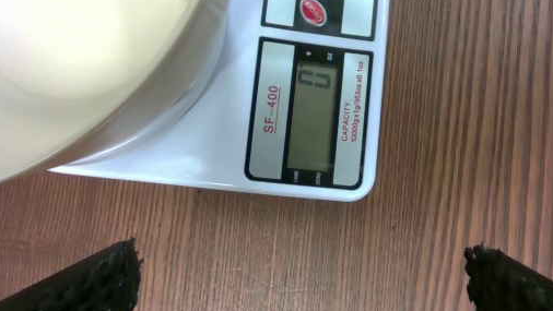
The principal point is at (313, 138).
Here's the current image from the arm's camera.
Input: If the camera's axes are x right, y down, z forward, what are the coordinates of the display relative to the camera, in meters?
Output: (0.001, -0.024, 0.168)
